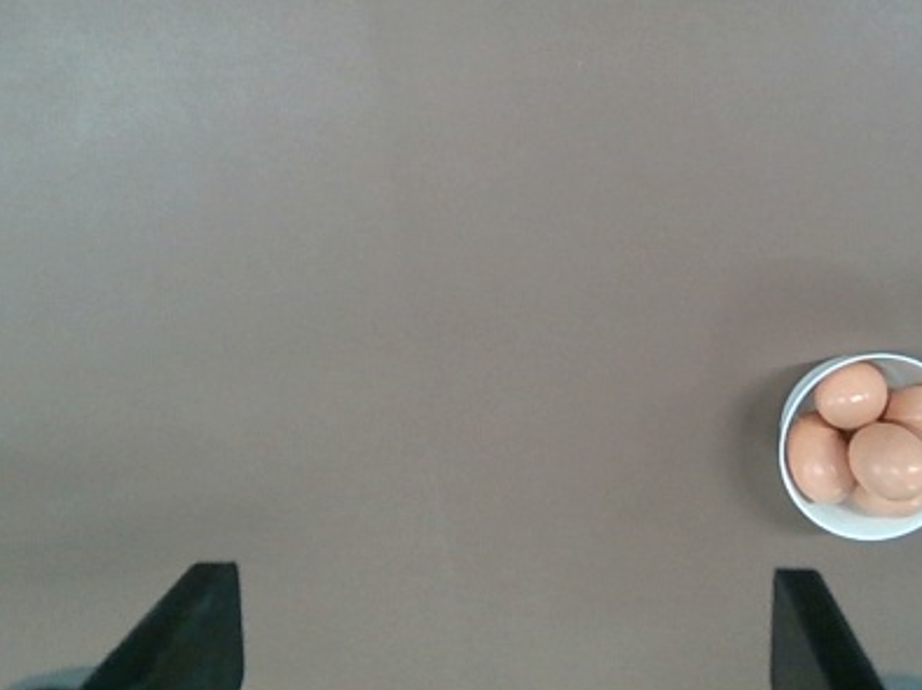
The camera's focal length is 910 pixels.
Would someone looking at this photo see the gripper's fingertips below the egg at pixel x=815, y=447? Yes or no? Yes.
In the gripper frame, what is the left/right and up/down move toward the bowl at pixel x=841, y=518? 7.1 inches to the right; 5.8 inches down.
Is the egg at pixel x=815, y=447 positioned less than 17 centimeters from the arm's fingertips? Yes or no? No.
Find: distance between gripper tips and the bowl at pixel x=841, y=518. ~17.7 inches.
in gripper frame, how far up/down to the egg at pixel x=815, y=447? 4.0 inches down.
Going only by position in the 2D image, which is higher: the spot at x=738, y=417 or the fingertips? The spot at x=738, y=417.
